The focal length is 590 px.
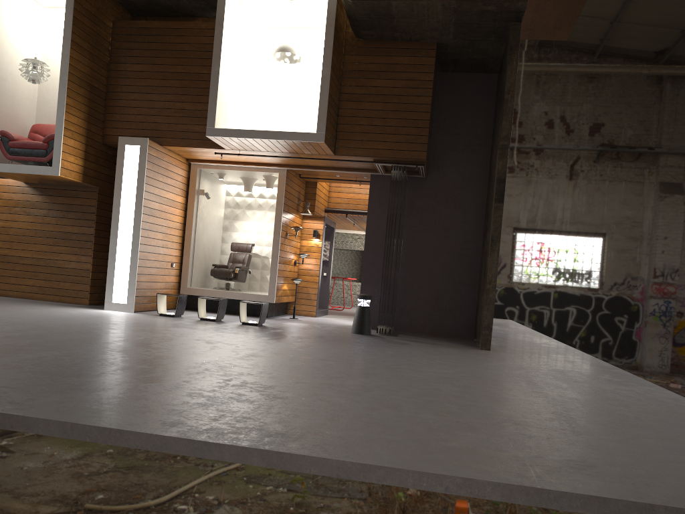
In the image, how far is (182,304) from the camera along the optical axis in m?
10.4

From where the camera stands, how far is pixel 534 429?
4072 millimetres

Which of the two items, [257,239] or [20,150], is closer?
[20,150]

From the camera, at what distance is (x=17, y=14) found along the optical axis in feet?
35.0

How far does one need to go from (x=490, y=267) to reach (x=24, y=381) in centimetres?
699

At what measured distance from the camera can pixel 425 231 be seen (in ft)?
37.7

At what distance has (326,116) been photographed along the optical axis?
9434mm

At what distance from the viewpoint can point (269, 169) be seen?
38.9ft

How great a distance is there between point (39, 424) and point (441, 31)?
28.5ft

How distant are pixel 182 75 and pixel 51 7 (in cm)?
306

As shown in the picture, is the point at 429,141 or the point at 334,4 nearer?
the point at 334,4

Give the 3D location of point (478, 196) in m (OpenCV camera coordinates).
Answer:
(2.60, -1.72, 11.33)

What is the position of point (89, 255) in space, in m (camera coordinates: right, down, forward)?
(-4.75, -0.59, 11.12)

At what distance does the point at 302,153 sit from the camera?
10.5 m

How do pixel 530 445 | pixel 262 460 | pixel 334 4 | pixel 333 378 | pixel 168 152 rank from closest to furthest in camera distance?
pixel 262 460 < pixel 530 445 < pixel 333 378 < pixel 334 4 < pixel 168 152

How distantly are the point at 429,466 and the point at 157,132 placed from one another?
9.55 metres

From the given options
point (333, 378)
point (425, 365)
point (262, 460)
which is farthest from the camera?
point (425, 365)

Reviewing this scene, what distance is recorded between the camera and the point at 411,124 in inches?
399

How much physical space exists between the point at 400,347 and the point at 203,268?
590 cm

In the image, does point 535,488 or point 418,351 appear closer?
point 535,488

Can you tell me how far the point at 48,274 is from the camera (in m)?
11.3

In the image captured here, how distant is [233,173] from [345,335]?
4.72m

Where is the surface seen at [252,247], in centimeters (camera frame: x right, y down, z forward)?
(-201, -86, 1323)
